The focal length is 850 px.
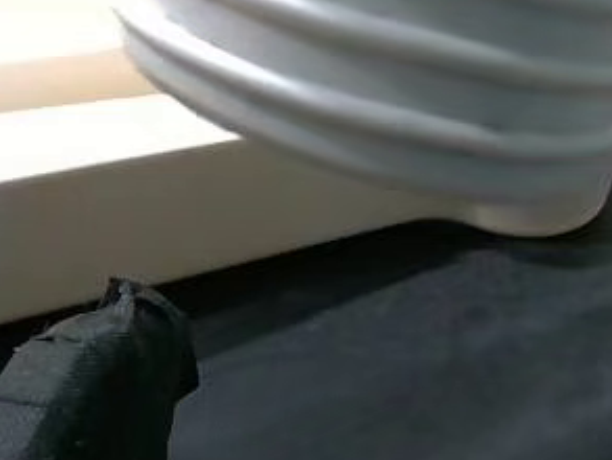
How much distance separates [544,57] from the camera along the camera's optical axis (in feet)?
0.29

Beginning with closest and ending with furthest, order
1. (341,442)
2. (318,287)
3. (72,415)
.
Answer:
(72,415), (341,442), (318,287)

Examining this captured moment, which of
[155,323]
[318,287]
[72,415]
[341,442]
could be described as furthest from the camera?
[318,287]

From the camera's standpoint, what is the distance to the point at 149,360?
9.2cm

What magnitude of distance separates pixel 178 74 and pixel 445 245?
0.11 metres

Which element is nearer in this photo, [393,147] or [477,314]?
[393,147]

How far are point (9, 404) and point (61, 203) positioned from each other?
8.5 centimetres

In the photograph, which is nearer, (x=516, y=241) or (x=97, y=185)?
(x=97, y=185)

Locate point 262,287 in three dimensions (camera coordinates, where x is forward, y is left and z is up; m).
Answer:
(0.181, 0.009, -0.012)

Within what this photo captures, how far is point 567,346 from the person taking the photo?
16.8 centimetres

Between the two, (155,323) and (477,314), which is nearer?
(155,323)

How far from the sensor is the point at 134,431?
0.09m

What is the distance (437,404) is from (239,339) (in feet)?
0.13

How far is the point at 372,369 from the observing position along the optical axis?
0.531 feet

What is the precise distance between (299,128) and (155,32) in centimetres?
2.0

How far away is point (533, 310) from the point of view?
17.7cm

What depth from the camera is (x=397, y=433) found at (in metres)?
0.15

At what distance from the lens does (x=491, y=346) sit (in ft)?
0.55

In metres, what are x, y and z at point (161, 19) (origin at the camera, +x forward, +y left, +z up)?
(0.097, 0.016, 0.024)

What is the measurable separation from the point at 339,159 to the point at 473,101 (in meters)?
0.02

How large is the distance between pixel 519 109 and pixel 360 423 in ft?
0.25

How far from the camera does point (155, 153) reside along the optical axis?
158 millimetres

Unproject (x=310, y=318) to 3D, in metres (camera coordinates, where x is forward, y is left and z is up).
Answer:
(0.173, -0.001, -0.018)
